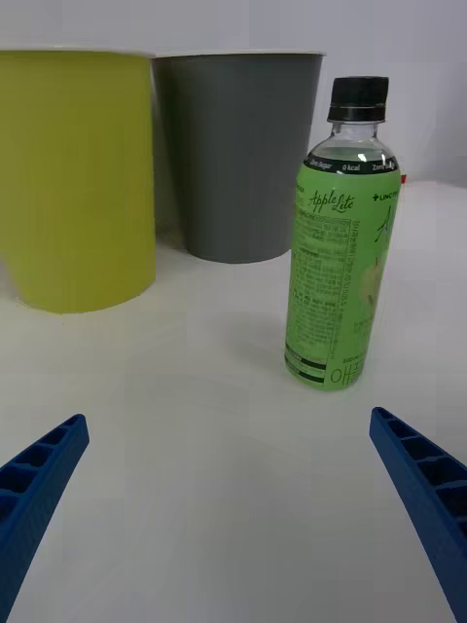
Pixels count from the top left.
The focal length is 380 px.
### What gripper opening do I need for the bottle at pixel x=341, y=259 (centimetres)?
About 6.1 centimetres.

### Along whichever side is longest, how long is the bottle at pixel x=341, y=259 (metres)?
Somewhere around 0.201 metres.

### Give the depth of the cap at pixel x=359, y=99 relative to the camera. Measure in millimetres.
It's 203 millimetres away.

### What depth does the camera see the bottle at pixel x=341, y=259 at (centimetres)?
Maybe 23.4 centimetres.

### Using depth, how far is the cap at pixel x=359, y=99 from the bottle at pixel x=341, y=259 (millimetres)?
They're about 87 millimetres apart.

